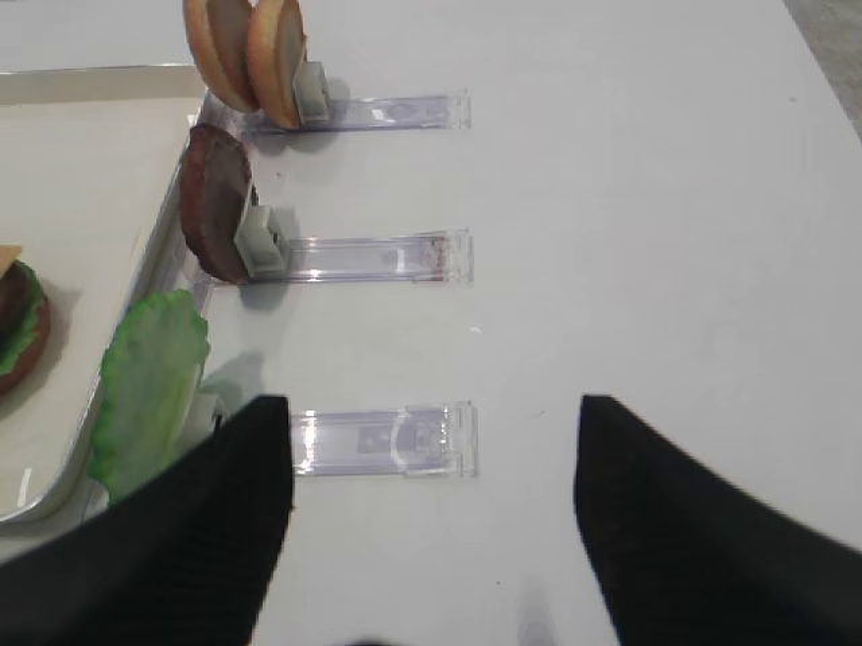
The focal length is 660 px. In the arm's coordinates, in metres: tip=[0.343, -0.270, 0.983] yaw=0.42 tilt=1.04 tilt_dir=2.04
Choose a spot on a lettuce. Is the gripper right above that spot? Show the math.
Lettuce: pixel (155, 390)
Going straight down, the gripper lands at: (465, 638)
Gap right in the picture ≈ -0.115 m
Gap up in the picture ≈ 0.074 m
Picture right, in the arm's axes = (cos(yaw), sin(yaw)) = (cos(0.42), sin(0.42)) = (0.913, 0.408)
Picture up, in the arm's axes = (-sin(yaw), cos(yaw)) = (-0.408, 0.913)
Move = gap right * picture right + gap up * picture up = -0.115 * (0.913, 0.408) + 0.074 * (-0.408, 0.913) = (-0.135, 0.021) m
New position = tip + move = (0.343, -0.270) + (-0.135, 0.021) = (0.208, -0.249) m
Length of the move = sqrt((-0.135)^2 + 0.021^2) = 0.137 m
Lined up (within 0.02 m)? 0.137 >= 0.02, so no
